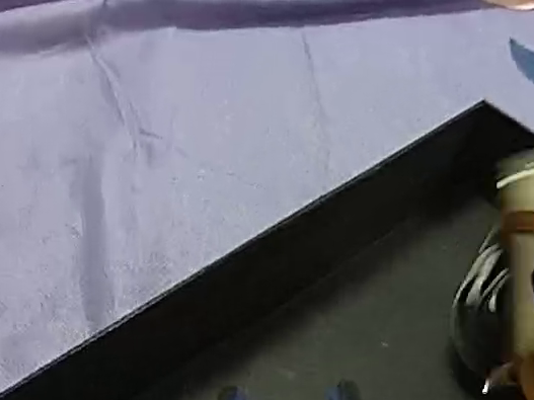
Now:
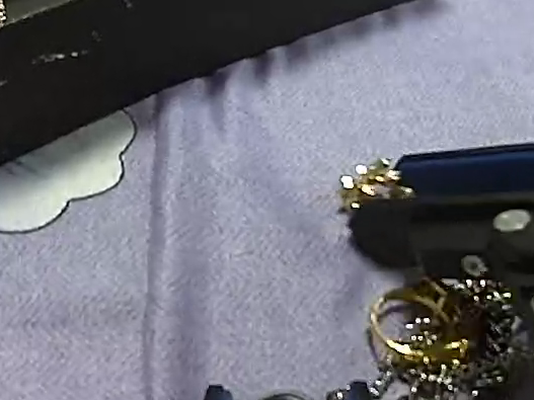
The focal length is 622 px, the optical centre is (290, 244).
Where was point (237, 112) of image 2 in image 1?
out of view
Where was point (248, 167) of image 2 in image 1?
out of view
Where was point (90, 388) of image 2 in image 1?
out of view
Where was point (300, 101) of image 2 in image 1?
out of view
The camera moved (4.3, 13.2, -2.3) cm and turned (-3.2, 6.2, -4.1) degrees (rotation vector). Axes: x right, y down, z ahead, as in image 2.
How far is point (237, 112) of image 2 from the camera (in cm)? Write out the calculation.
In image 1: out of view, so can't triangulate
Estimated depth: about 17.8 cm
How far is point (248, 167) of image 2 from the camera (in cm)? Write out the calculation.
In image 1: out of view, so can't triangulate
Estimated depth: about 16.5 cm
